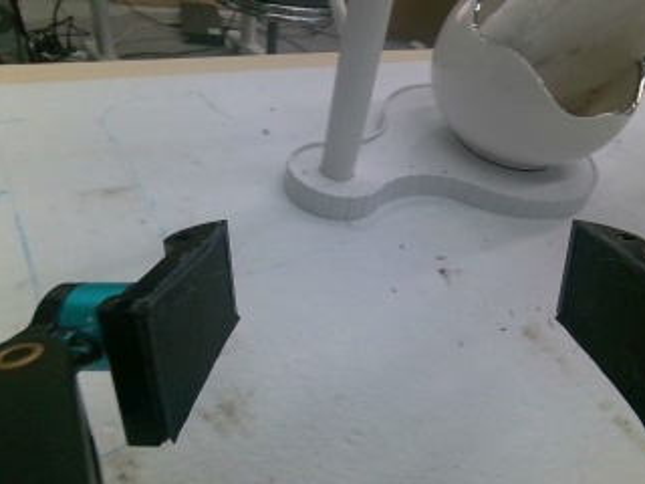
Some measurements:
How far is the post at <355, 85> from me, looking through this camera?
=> 8.5in
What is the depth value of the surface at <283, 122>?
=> 12.4in
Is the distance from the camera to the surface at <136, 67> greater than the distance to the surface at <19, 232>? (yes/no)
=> Yes
